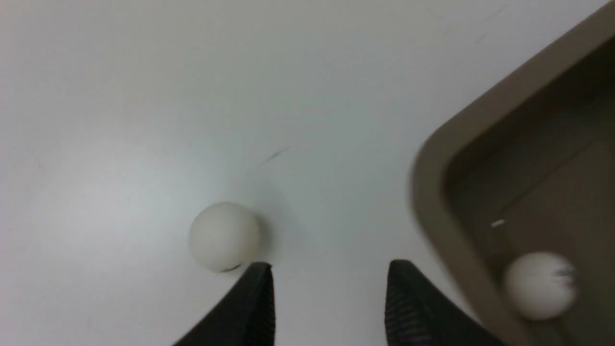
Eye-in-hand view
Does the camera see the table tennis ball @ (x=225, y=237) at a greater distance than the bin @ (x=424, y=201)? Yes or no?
yes
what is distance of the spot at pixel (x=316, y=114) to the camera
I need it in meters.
0.287 m, roughly.
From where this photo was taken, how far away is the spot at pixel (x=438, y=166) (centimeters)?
19.8 cm, roughly.
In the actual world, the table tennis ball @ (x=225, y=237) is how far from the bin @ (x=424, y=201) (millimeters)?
Roughly 116 mm.
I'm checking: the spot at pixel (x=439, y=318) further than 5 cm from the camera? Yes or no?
yes
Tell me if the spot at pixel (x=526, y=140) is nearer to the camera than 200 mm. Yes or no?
no
